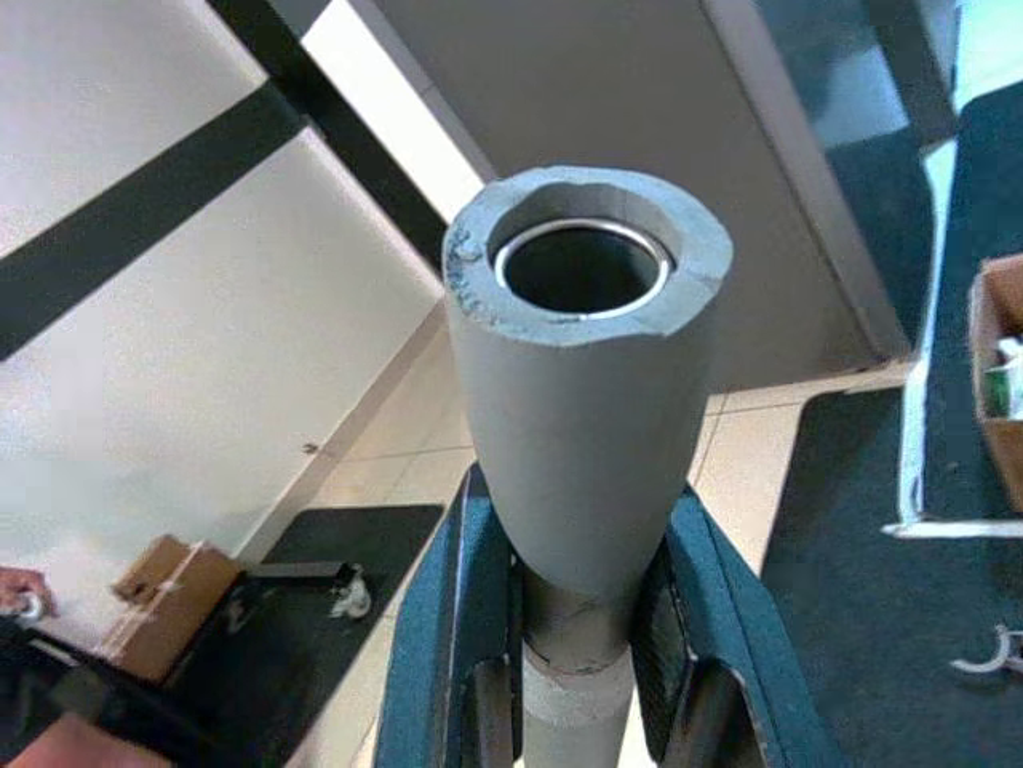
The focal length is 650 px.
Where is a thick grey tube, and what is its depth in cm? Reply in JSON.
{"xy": [584, 399], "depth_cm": 5.8}
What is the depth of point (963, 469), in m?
0.904
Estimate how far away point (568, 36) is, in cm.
94.1
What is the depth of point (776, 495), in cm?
106.2
